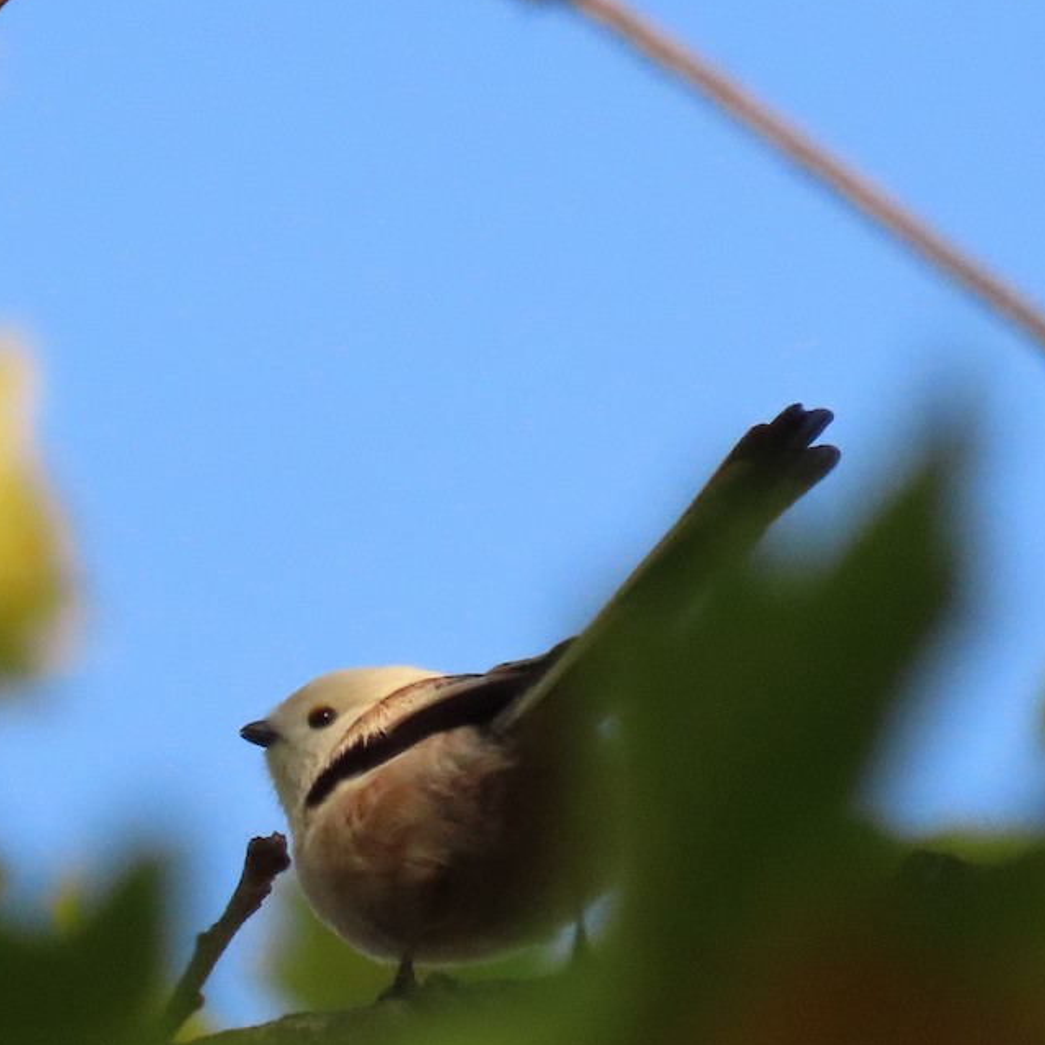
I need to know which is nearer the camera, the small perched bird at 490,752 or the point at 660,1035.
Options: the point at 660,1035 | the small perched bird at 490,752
the point at 660,1035
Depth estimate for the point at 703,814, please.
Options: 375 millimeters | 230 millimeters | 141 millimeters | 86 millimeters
141 millimeters
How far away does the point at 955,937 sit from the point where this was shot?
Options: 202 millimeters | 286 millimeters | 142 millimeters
142 millimeters
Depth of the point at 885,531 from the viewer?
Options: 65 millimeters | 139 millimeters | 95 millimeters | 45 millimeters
139 millimeters
